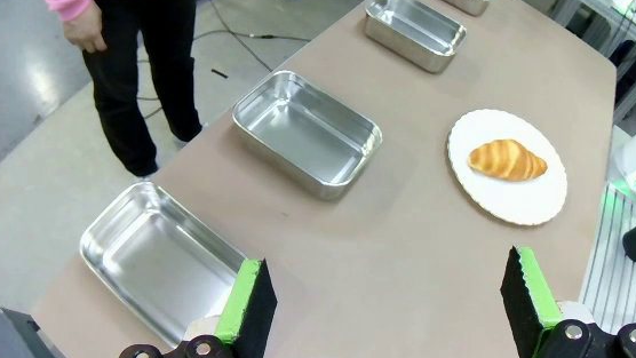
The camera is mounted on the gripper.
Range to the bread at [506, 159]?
61.1 cm
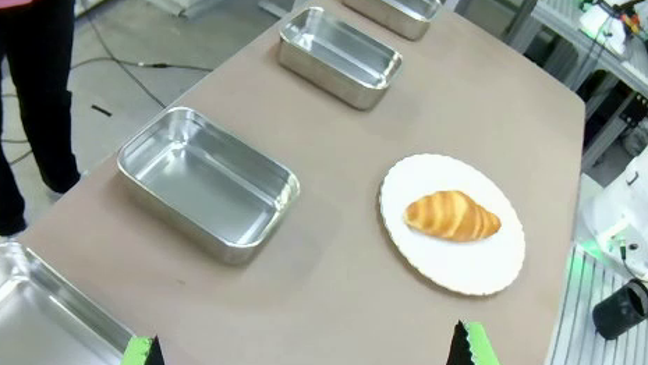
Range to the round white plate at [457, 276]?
59.7 cm
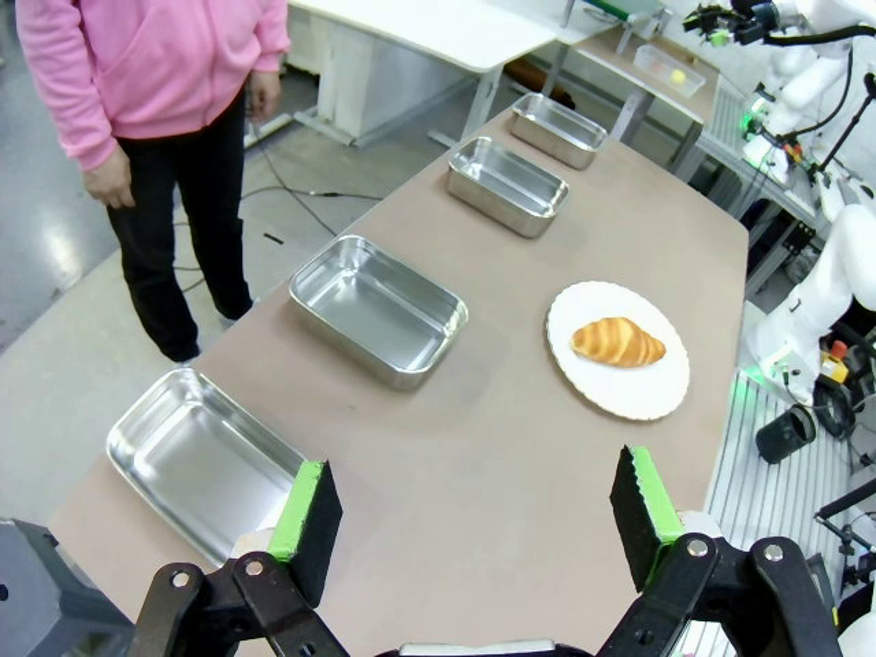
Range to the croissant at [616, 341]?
61.1 cm
